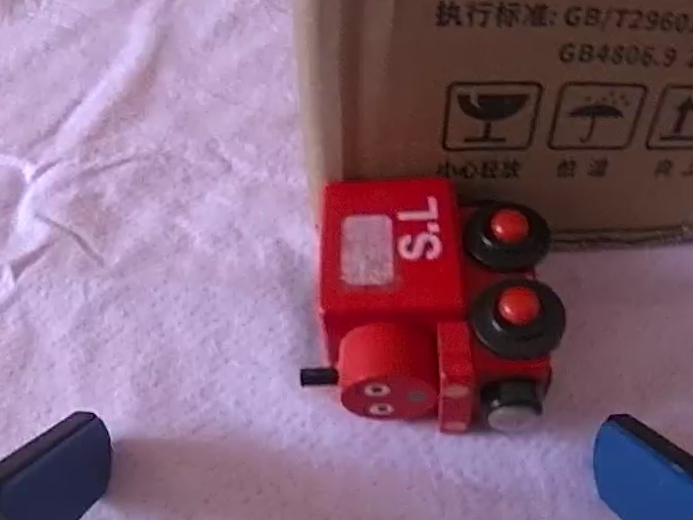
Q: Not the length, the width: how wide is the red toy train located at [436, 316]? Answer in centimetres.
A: That'd be about 4.9 centimetres.
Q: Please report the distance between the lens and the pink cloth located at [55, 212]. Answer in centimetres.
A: 19.5 centimetres.
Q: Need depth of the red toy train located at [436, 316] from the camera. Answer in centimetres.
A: It's 14.3 centimetres away.
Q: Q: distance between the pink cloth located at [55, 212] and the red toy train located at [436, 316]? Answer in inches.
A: It's about 4.5 inches.
